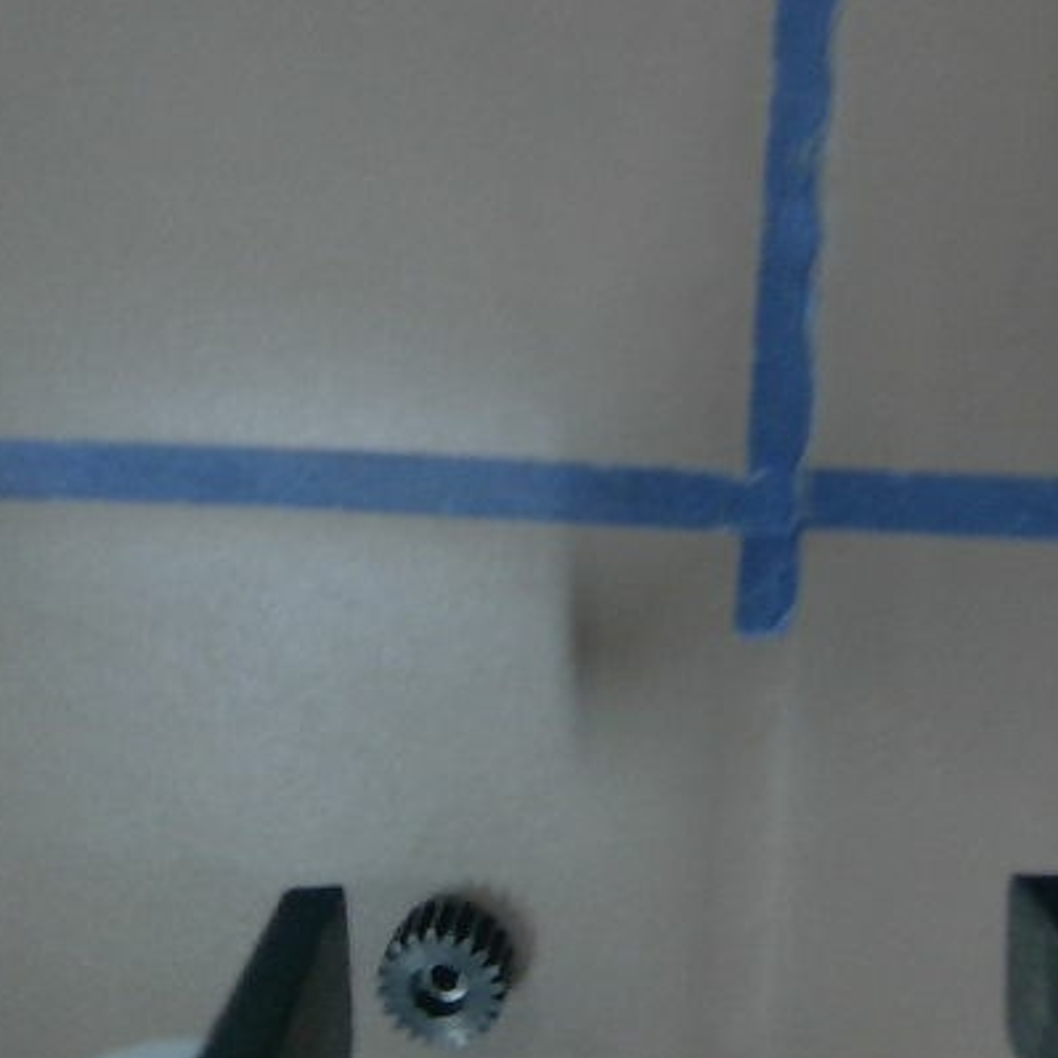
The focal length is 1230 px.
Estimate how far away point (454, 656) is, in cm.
20.5
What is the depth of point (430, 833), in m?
0.211
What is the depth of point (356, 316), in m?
0.198
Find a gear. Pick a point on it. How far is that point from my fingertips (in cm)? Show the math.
Where the fingertips would meet: pixel (671, 921), depth ≈ 16.0 cm
Gear: pixel (449, 955), depth ≈ 20.4 cm
Ahead = object depth - fingertip depth = 20.4 - 16.0 = 4.4 cm
Right of the fingertips ≈ -3.4 cm
Down from the fingertips ≈ 2.2 cm
Straight-line distance = √(ahead² + right² + down²) = √(4.4² + (-3.4)² + 2.2²) = 6.0 cm
